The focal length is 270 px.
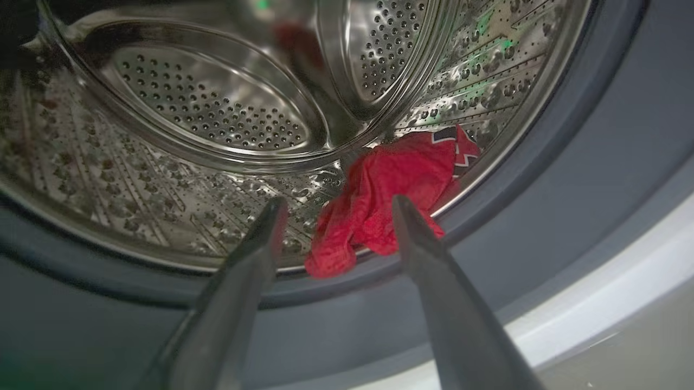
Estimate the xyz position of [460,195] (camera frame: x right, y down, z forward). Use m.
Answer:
(0.098, 0.007, 0.224)

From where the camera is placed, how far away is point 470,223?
204 millimetres

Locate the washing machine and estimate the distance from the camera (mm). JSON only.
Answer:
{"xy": [596, 163], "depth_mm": 143}

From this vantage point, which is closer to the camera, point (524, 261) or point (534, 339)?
point (524, 261)

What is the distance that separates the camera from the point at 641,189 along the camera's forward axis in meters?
0.122

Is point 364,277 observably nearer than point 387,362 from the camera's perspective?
No

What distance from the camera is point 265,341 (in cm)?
16.3

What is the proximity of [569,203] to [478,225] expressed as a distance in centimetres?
5.9

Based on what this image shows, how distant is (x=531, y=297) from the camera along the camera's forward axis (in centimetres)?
15.3

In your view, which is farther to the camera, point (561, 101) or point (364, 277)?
point (364, 277)

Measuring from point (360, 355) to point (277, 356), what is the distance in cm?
5.0

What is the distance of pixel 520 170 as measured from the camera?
18.8cm

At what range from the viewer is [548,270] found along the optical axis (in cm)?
14.9

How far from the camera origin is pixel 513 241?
0.172m

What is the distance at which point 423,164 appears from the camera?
0.813 ft

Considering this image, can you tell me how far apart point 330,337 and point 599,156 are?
193 mm

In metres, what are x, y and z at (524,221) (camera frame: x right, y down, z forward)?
(0.118, 0.023, 0.173)

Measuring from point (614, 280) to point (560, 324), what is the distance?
0.052m
